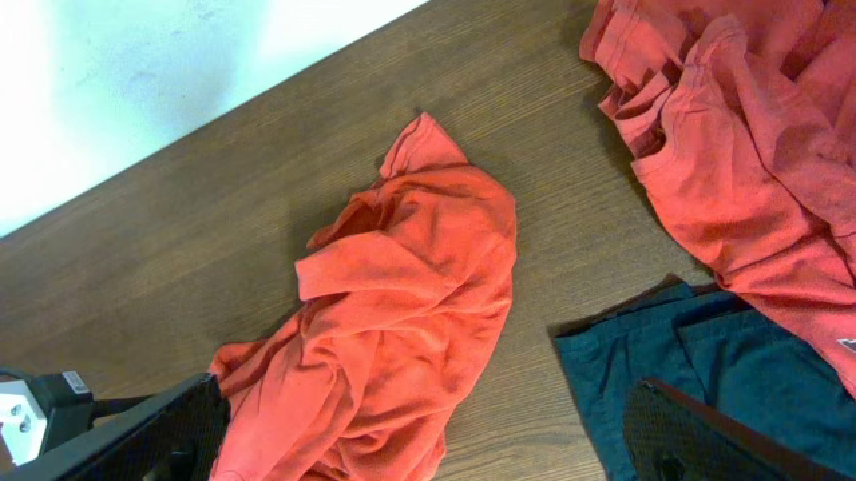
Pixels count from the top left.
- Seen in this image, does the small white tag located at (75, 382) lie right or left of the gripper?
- left
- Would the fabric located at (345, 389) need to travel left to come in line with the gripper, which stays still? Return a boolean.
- false
